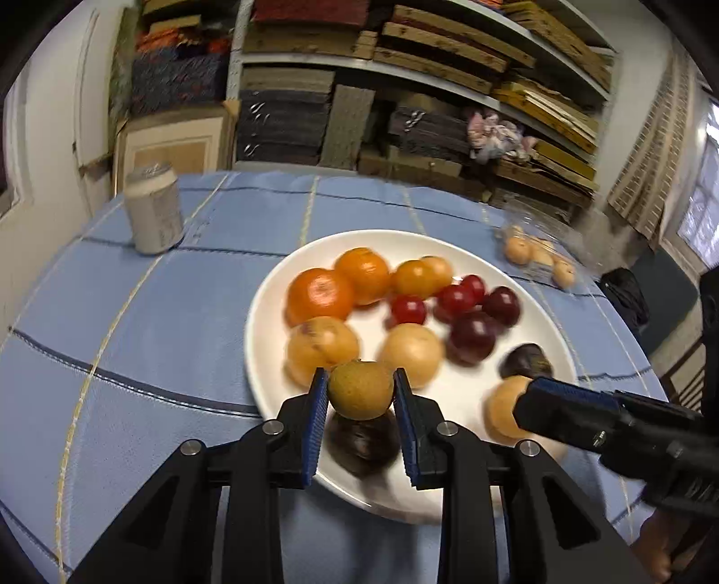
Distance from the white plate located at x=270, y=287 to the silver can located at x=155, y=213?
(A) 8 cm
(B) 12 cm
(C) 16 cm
(C) 16 cm
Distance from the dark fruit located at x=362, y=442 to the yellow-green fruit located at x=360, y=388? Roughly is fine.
3 cm
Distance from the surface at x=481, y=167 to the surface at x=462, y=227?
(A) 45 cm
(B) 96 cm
(B) 96 cm
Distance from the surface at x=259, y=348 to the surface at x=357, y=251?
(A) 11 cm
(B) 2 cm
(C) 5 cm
(A) 11 cm
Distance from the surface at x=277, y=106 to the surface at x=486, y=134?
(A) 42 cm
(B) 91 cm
(B) 91 cm
